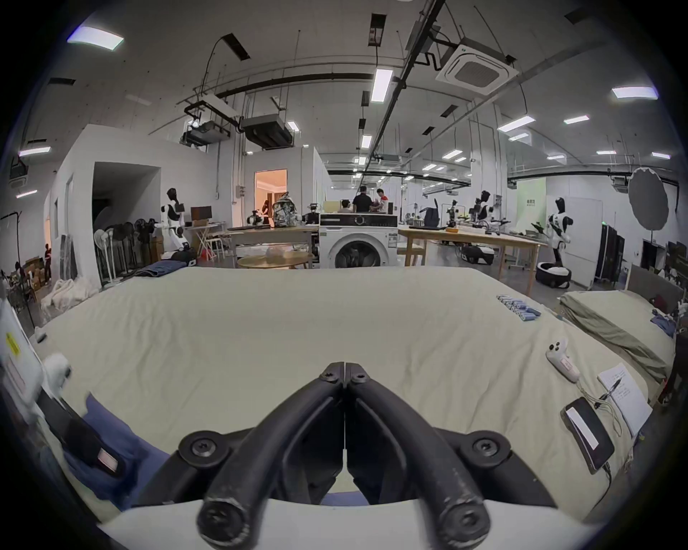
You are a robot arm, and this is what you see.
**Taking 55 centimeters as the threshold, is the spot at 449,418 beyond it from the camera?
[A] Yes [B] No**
B

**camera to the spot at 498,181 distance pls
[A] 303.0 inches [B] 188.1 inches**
B

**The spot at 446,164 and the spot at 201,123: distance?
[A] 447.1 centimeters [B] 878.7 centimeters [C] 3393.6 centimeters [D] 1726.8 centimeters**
B

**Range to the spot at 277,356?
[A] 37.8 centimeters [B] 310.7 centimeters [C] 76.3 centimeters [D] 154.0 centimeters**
A

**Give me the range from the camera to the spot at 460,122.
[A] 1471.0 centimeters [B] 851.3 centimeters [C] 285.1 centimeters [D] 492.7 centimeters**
D

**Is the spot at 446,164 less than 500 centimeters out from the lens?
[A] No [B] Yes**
A

